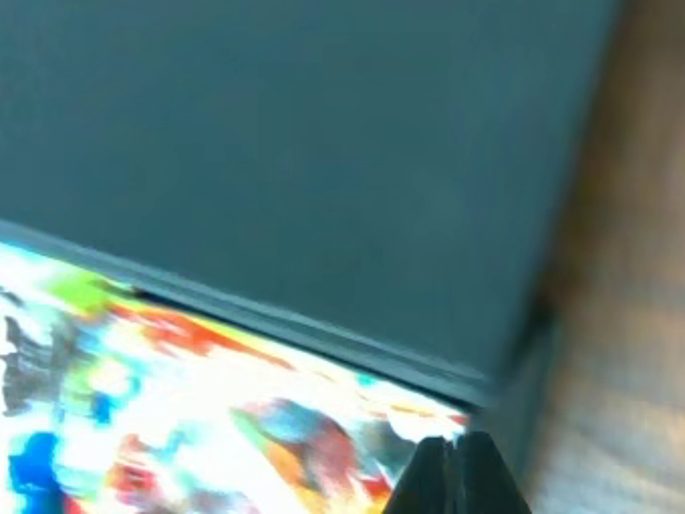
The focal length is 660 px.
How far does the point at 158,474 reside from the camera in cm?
20.7

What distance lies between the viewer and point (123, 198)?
0.456 ft

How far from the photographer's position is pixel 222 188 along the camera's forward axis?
0.433 ft

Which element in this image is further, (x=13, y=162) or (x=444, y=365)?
(x=13, y=162)

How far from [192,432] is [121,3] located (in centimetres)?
11.8

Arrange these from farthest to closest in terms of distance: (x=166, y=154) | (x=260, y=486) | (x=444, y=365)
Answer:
(x=260, y=486) → (x=166, y=154) → (x=444, y=365)

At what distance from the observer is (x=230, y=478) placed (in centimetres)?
19.8

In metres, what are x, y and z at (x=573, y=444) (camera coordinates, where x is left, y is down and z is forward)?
(-0.064, 0.052, 0.175)

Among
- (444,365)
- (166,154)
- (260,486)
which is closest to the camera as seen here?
(444,365)

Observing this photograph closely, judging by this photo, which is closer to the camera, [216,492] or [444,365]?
[444,365]

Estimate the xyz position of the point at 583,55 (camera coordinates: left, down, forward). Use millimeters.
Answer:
(-44, -37, 113)

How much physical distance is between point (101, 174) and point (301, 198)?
0.045 m

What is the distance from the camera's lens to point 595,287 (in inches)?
6.59

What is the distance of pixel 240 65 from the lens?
139 millimetres

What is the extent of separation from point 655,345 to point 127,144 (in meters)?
0.135

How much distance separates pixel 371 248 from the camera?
0.117 metres

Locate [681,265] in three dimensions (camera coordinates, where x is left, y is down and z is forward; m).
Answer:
(-0.087, 0.002, 0.156)

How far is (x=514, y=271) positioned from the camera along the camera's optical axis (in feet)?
0.354

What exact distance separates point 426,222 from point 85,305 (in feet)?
0.421

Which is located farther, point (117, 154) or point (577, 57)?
point (117, 154)

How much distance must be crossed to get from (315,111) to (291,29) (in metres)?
0.021

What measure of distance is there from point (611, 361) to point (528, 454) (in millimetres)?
37

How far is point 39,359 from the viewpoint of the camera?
0.704ft
